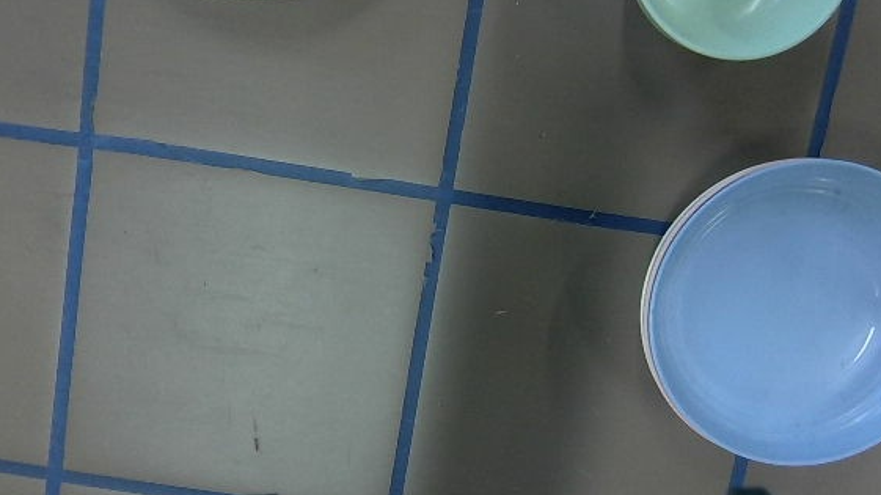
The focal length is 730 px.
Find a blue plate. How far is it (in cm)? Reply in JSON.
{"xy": [792, 305], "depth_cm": 50.0}
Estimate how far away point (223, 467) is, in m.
0.518
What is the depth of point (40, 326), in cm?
50.3
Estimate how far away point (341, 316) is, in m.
0.503
